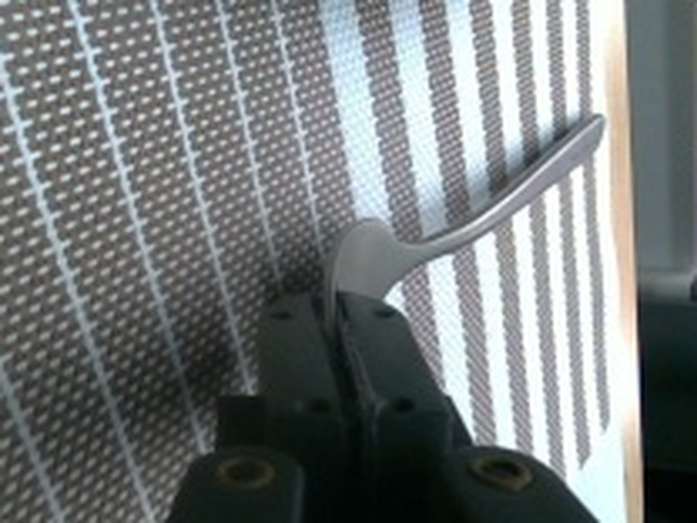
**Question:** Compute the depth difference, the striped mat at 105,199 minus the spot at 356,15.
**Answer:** -4.4 centimetres

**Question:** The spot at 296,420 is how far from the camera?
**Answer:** 7.9 centimetres

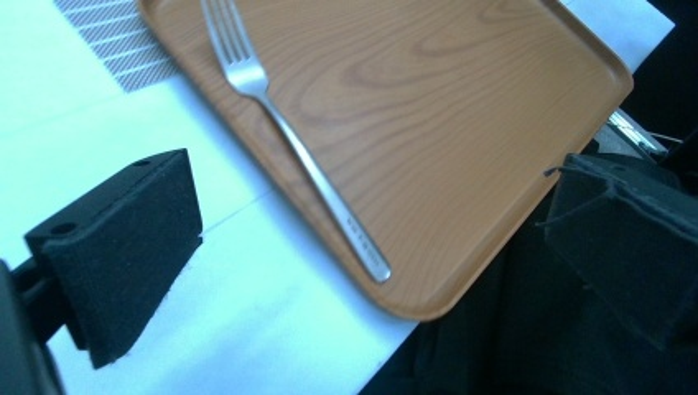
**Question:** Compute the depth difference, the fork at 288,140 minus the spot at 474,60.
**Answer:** -9.3 centimetres

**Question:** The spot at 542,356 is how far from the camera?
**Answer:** 21.4 centimetres

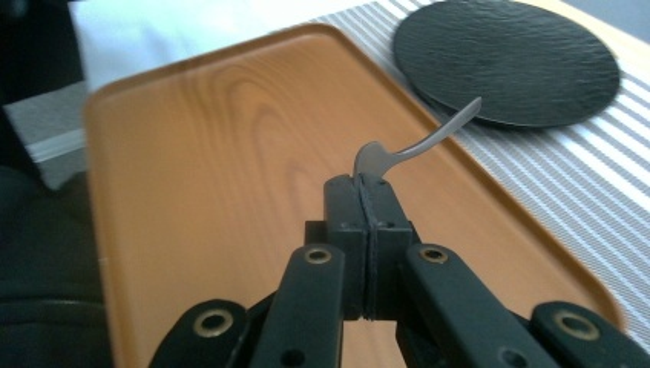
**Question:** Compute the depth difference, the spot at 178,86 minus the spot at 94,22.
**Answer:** -7.5 centimetres

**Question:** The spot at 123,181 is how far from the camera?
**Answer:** 26.0 centimetres

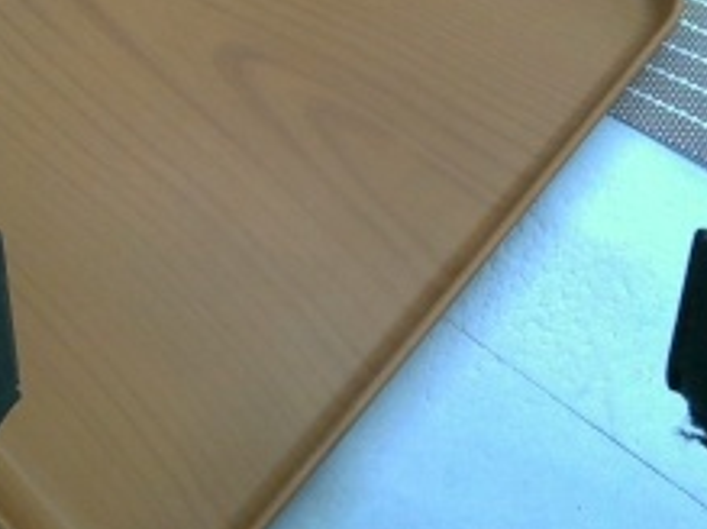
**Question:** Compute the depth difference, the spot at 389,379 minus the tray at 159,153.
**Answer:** -3.5 centimetres

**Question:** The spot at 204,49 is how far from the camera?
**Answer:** 23.4 centimetres

